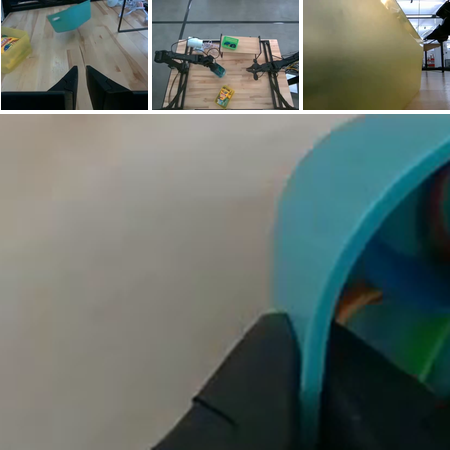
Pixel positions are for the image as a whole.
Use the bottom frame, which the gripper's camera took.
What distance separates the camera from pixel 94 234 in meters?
0.167

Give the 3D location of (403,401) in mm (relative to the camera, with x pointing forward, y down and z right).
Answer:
(77, 13, 19)

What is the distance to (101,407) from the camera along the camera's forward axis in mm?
168

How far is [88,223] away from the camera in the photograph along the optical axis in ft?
0.547

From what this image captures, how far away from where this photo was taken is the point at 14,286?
162 mm

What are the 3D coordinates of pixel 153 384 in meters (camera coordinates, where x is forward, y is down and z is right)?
(0.171, 0.024, -0.017)

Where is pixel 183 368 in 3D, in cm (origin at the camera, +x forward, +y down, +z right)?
(17.3, 2.1, -1.0)

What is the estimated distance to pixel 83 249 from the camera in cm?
16.6

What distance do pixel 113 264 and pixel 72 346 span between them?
2.1cm

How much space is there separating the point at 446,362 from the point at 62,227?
0.090 metres

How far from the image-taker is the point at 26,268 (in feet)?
0.534

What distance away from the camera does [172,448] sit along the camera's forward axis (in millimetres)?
67

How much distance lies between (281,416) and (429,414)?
15 mm

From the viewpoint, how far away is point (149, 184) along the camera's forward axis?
0.561ft

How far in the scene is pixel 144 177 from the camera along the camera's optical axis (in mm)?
171

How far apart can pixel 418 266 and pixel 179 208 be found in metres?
0.064
